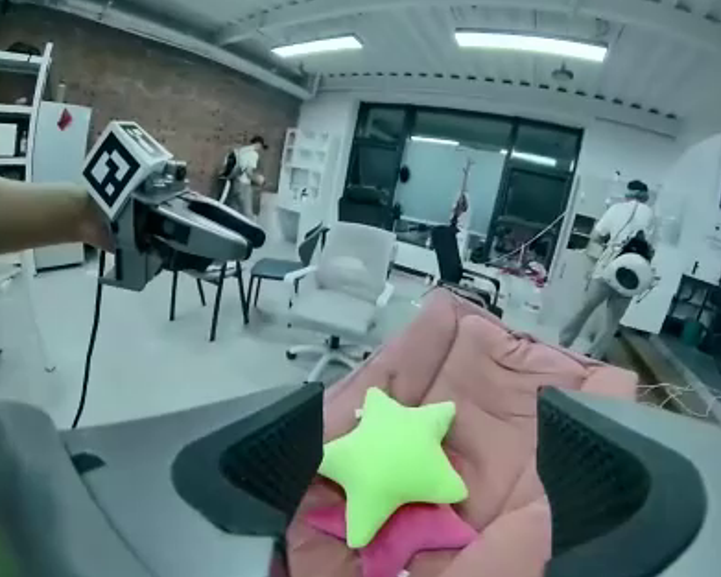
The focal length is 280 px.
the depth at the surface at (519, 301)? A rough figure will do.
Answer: 2.9 m
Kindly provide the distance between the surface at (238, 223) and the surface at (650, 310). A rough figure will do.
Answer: 3.6 m
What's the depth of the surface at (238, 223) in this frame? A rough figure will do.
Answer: 0.3 m
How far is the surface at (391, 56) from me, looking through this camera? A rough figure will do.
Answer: 2.8 m
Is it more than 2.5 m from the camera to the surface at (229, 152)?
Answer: Yes
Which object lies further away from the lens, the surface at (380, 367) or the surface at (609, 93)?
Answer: The surface at (609, 93)
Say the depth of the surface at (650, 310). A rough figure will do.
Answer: 2.0 m
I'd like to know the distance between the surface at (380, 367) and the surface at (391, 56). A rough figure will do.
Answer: 3.7 m
